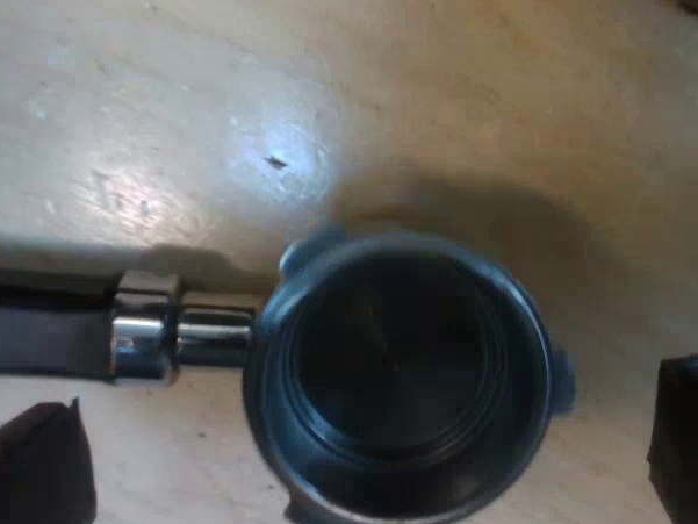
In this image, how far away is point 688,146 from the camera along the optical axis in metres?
0.161

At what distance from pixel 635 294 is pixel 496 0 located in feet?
0.247

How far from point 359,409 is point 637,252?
76 millimetres

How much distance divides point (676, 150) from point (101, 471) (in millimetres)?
161

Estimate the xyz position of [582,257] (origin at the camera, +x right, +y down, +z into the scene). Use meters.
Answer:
(0.055, -0.001, 0.168)

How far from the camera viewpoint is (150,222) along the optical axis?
0.169m

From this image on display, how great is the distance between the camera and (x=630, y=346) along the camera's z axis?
0.173m

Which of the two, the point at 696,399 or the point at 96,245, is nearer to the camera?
the point at 696,399

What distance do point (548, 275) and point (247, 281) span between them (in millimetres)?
72

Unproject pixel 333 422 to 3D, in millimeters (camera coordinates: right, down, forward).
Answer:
(-3, 34, 150)

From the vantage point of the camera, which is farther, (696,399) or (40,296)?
(40,296)

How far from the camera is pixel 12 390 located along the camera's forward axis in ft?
0.594

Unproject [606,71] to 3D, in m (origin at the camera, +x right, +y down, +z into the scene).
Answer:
(0.057, -0.042, 0.158)

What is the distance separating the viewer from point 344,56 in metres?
0.159

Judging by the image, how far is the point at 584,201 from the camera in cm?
16.4

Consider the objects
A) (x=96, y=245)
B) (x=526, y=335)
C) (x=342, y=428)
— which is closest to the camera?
(x=526, y=335)

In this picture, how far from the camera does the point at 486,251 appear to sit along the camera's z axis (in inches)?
6.62

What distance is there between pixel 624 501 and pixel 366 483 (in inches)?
3.10

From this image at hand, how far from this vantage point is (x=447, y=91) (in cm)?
16.0

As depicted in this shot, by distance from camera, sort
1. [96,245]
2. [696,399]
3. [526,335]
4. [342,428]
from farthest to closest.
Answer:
[96,245] → [342,428] → [526,335] → [696,399]

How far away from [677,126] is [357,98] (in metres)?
0.072

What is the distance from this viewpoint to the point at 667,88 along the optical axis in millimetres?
158
